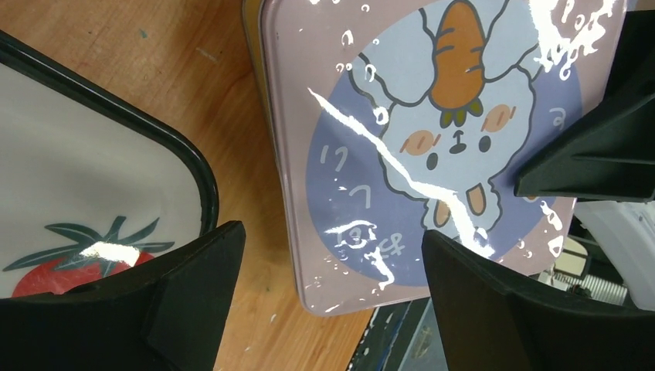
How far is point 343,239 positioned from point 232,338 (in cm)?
11.3

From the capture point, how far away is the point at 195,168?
0.506ft

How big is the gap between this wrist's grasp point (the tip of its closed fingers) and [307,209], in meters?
0.015

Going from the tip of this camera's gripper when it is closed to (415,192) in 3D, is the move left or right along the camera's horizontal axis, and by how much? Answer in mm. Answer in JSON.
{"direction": "right", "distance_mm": 44}

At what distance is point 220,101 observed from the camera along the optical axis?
0.562 ft

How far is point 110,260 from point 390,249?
0.137 m

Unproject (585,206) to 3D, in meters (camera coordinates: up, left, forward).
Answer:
(-0.017, -0.242, 0.316)

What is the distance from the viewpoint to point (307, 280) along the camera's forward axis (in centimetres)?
17.0

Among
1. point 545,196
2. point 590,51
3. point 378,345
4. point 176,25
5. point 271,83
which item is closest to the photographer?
point 271,83

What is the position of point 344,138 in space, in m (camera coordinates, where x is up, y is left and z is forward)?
(0.022, -0.005, 0.147)

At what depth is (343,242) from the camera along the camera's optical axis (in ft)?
0.558

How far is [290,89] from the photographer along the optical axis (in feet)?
0.422

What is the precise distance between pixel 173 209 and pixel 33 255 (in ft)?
0.177

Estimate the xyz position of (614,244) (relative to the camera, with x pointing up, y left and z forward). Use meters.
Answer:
(-0.056, -0.285, 0.334)

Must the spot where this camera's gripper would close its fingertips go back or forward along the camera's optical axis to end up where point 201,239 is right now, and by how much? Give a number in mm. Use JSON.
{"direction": "back", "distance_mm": 33}

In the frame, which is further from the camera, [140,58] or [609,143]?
[609,143]

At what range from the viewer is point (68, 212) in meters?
0.134

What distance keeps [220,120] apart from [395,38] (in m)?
0.096

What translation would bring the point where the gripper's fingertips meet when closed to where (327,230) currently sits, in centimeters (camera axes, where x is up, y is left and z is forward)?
(-0.2, 0.2, 1.4)

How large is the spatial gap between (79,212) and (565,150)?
0.790ft

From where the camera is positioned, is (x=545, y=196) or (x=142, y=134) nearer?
(x=142, y=134)

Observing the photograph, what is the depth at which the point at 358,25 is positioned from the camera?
12.9 centimetres

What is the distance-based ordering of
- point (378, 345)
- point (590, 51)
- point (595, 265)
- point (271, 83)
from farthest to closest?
1. point (595, 265)
2. point (378, 345)
3. point (590, 51)
4. point (271, 83)

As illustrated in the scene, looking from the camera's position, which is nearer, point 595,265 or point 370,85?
point 370,85

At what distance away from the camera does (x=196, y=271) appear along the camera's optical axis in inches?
3.84

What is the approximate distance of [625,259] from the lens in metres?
0.340

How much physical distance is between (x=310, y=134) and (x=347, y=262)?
0.241 feet
